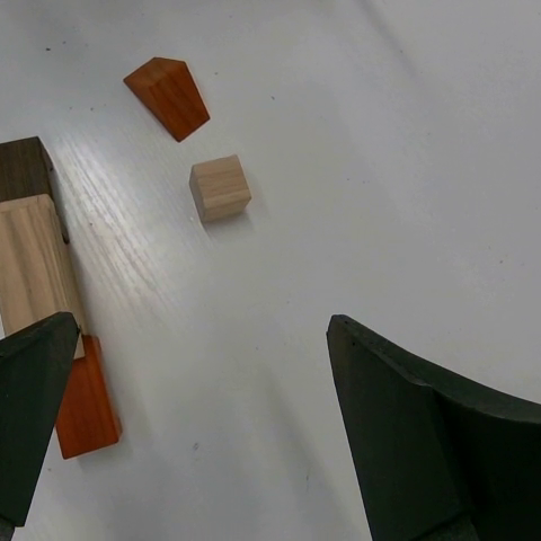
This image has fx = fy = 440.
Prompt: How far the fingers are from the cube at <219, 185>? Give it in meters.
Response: 0.135 m away.

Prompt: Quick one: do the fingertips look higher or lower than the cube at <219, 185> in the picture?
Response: The fingertips are lower in the picture.

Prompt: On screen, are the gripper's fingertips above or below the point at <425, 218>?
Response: The gripper's fingertips appear below the point at <425, 218> in the picture.

